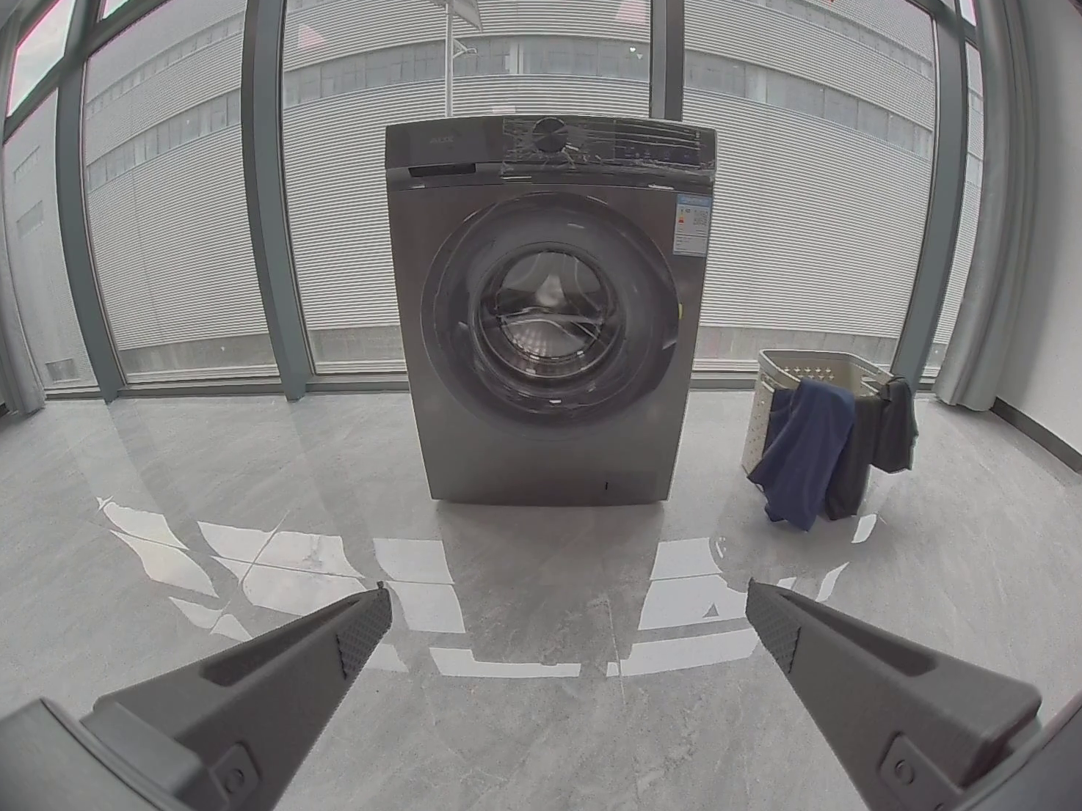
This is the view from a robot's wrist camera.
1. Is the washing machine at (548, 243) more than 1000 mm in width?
no
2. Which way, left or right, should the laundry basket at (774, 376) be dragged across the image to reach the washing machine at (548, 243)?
left
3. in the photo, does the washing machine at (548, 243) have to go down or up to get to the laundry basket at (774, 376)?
down
